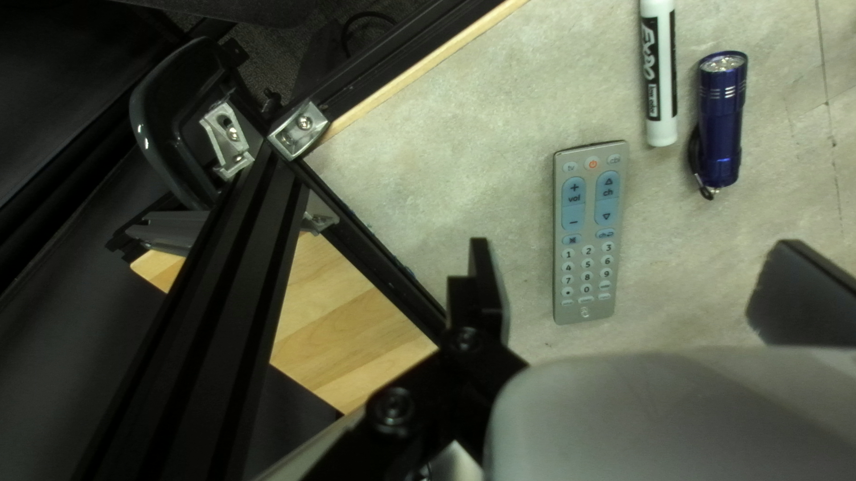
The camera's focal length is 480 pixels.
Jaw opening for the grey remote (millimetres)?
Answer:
Roughly 49 mm.
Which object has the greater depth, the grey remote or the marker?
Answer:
It would be the grey remote.
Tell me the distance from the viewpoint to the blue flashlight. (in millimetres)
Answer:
Looks like 297 mm.
